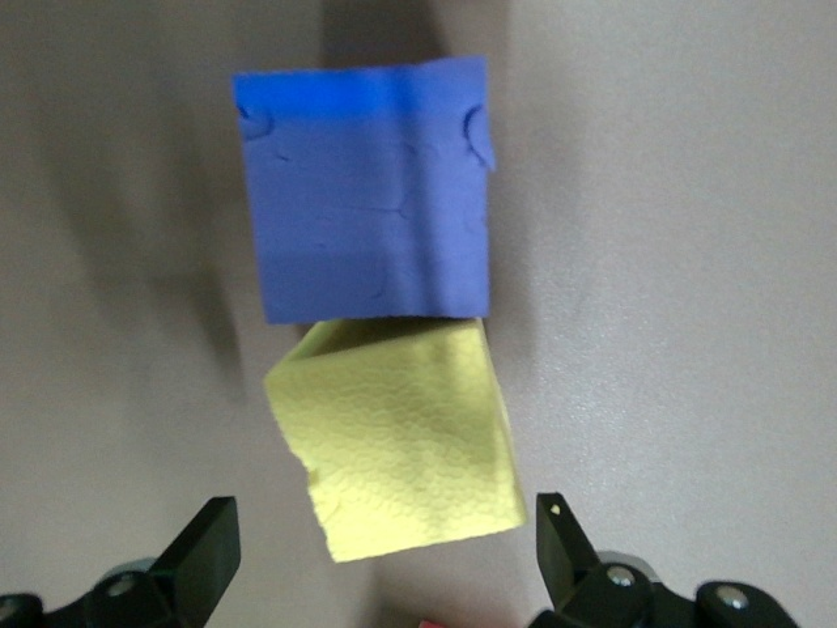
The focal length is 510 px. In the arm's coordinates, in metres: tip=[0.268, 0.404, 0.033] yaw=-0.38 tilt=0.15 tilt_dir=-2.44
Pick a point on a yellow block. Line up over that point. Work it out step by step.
Yellow block: at (387, 406)
Spot straight below the gripper: (388, 500)
Offset right in the picture ≈ 0.004 m
Offset up in the picture ≈ 0.042 m
Picture right, in the arm's axes = (cos(yaw), sin(yaw)) = (cos(-0.38), sin(-0.38)) = (0.929, -0.371)
Picture up, in the arm's axes = (-sin(yaw), cos(yaw)) = (0.371, 0.929)
Move = offset right × picture right + offset up × picture up = 0.004 × (0.929, -0.371) + 0.042 × (0.371, 0.929) = (0.019, 0.038) m
New position = tip + move = (0.268, 0.404) + (0.019, 0.038) = (0.287, 0.442) m
Distance to move = √(0.019² + 0.038²) = 0.042 m
Lined up to begin with (within 0.02 m)? 0.042 ≥ 0.02, so no
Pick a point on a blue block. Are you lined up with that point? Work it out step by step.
Blue block: at (370, 160)
Spot straight below the gripper: (388, 500)
Offset right in the picture ≈ 0.000 m
Offset up in the picture ≈ 0.105 m
Picture right, in the arm's axes = (cos(yaw), sin(yaw)) = (cos(-0.38), sin(-0.38)) = (0.929, -0.371)
Picture up, in the arm's axes = (-sin(yaw), cos(yaw)) = (0.371, 0.929)
Move = offset right × picture right + offset up × picture up = 0.000 × (0.929, -0.371) + 0.105 × (0.371, 0.929) = (0.039, 0.098) m
New position = tip + move = (0.268, 0.404) + (0.039, 0.098) = (0.307, 0.502) m
Distance to move = √(0.039² + 0.098²) = 0.105 m
Lined up (within 0.02 m)? 0.105 ≥ 0.02, so no
